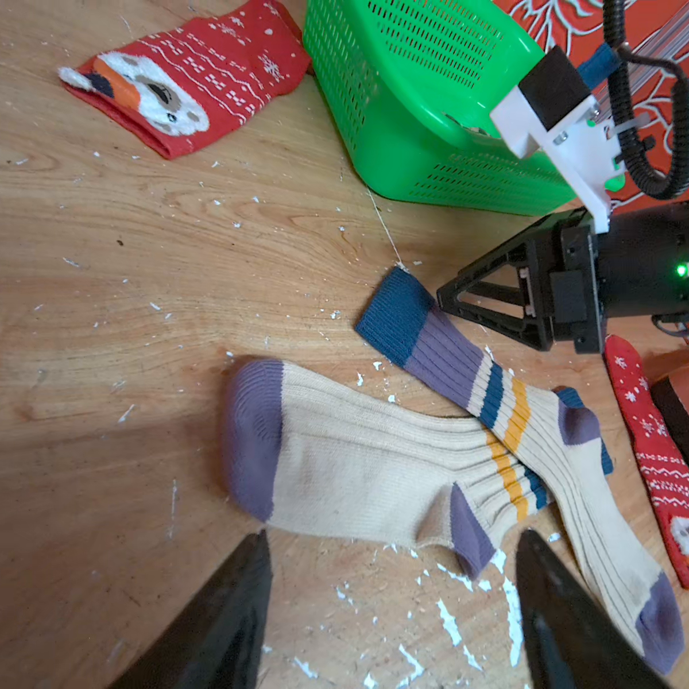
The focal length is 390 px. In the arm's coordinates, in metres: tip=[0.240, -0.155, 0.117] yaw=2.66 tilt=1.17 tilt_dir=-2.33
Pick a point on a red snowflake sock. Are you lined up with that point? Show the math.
Red snowflake sock: at (670, 484)
Going straight down, the gripper lands at: (262, 584)
Gap right in the image: about 0.376 m
Gap up in the image: about 0.088 m
Image right, in the arm's axes = (cos(yaw), sin(yaw)) = (cos(2.66), sin(2.66)) = (-0.886, 0.463)
Image up, in the arm's axes = (-sin(yaw), cos(yaw)) = (-0.463, -0.886)
Move = gap right * image right + gap up * image up = 0.376 * (-0.886, 0.463) + 0.088 * (-0.463, -0.886) = (-0.374, 0.096) m
Target = tip + move = (0.240, -0.155) + (-0.374, 0.096) = (-0.134, -0.059) m
Length of the move = sqrt((-0.374)^2 + 0.096^2) = 0.386 m
Lined up (within 0.02 m)? 0.386 >= 0.02, so no
